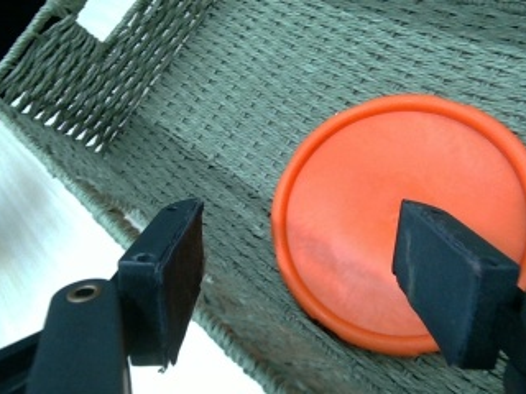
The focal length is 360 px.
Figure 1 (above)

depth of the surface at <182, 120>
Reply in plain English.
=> The camera is 13 inches from the surface at <182, 120>.
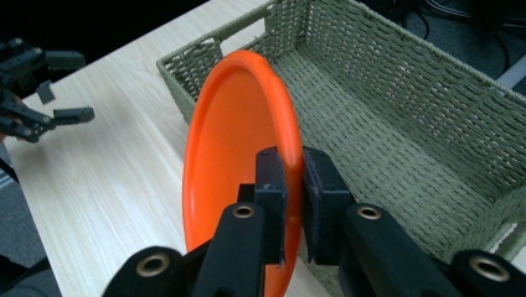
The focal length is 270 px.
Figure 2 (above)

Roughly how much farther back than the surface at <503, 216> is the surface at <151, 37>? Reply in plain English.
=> The surface at <151, 37> is farther by 10 inches.
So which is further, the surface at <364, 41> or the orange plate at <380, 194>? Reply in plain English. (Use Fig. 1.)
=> The surface at <364, 41>, by depth.
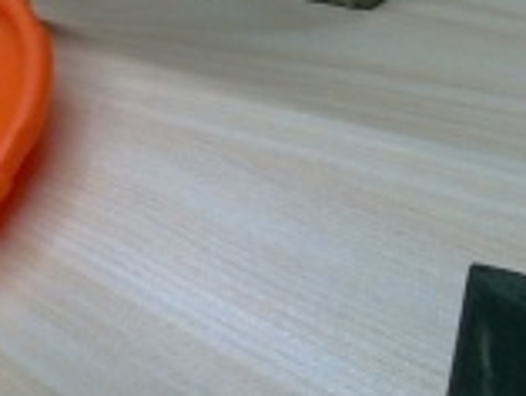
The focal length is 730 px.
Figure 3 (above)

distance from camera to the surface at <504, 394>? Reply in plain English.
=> The camera is 4 inches from the surface at <504, 394>.
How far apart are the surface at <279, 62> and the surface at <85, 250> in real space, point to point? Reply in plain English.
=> About 3 inches, straight-line.
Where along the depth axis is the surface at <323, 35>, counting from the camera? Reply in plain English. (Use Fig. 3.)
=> Maybe 9 inches.
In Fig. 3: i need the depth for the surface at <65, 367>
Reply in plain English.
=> The depth is 6 inches.
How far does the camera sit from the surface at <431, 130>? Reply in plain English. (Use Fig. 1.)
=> 8 inches, roughly.
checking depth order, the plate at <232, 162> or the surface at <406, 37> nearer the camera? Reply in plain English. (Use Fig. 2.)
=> The plate at <232, 162> is closest.
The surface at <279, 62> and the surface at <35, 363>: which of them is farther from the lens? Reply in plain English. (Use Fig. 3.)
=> My answer is the surface at <279, 62>.
